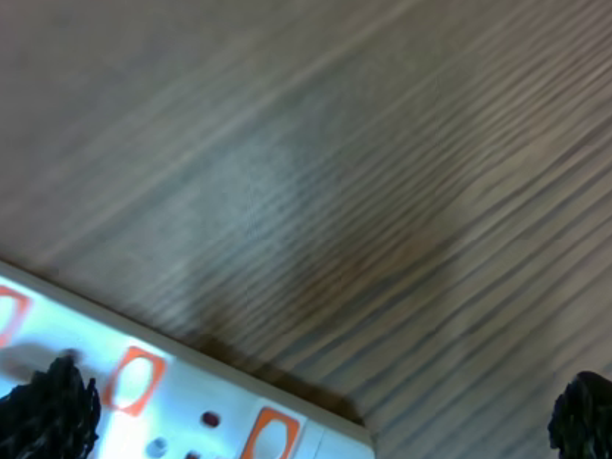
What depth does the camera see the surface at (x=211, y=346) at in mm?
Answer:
199
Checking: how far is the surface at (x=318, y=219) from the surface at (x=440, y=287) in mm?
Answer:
58
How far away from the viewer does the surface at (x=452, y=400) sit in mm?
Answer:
197
